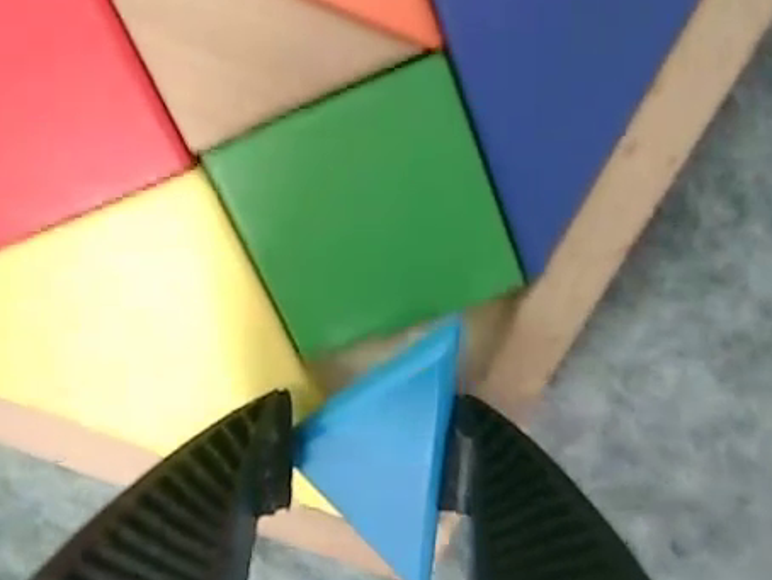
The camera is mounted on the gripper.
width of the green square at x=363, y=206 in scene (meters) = 0.038
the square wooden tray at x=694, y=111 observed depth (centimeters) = 10.5
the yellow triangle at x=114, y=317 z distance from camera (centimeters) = 12.8
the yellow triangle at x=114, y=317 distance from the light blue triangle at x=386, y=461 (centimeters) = 5.1
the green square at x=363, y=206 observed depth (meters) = 0.115
